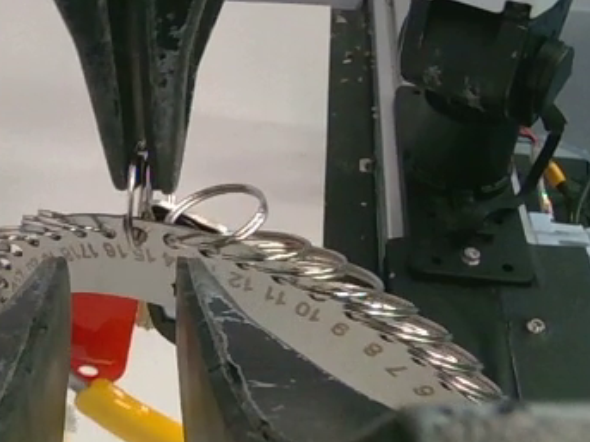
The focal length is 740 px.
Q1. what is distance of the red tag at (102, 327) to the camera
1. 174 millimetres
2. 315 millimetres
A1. 1

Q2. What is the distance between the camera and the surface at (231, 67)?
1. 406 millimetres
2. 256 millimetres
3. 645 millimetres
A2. 3

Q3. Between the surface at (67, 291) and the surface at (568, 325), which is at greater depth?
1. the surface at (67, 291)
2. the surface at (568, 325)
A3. 2

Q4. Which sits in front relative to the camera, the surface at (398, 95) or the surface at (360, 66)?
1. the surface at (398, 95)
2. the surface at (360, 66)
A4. 1

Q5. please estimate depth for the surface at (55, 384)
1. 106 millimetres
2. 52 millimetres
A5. 1

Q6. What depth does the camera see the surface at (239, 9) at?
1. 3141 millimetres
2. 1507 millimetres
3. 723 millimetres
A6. 3

